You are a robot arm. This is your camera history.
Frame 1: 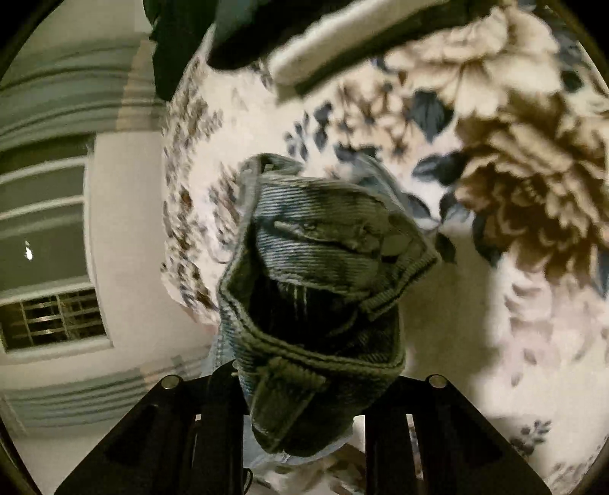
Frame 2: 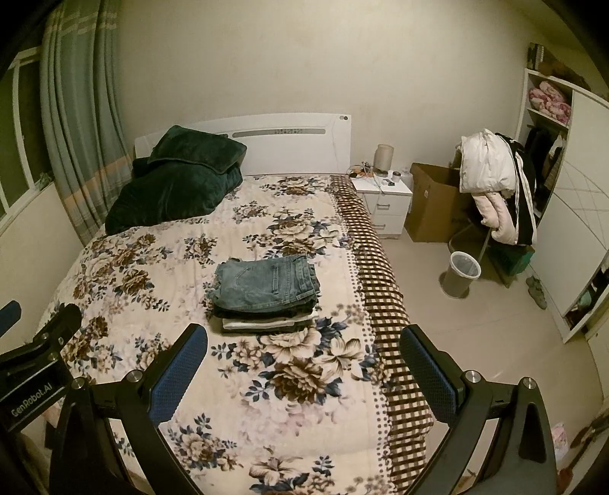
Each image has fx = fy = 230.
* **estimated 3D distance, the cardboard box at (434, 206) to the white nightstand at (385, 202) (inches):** 16.5
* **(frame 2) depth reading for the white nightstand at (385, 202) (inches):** 62.5
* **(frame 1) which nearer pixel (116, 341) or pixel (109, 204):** pixel (109, 204)
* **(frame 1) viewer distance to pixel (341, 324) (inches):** 2.4
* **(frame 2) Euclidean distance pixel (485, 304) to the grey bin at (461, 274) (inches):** 16.9
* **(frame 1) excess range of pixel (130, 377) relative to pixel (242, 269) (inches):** 56.3
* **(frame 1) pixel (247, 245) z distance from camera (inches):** 2.4
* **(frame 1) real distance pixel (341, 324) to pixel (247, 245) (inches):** 1.3
